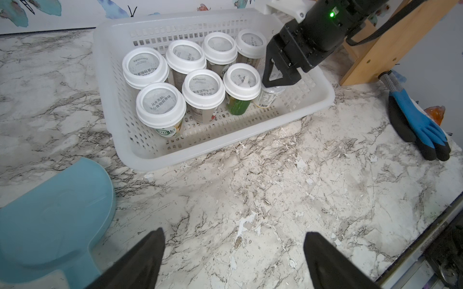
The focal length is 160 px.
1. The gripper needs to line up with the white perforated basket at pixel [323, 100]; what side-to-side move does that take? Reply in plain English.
15.2 centimetres to the right, approximately.
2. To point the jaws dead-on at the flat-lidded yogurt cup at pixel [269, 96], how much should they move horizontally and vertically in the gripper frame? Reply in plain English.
You'd go 7.3 centimetres to the right and 2.7 centimetres up.
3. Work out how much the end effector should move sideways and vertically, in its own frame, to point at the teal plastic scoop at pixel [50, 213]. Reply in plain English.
To center the teal plastic scoop at pixel [50, 213] on the tool axis, the gripper moves 26.5 centimetres to the left and 9.6 centimetres down.
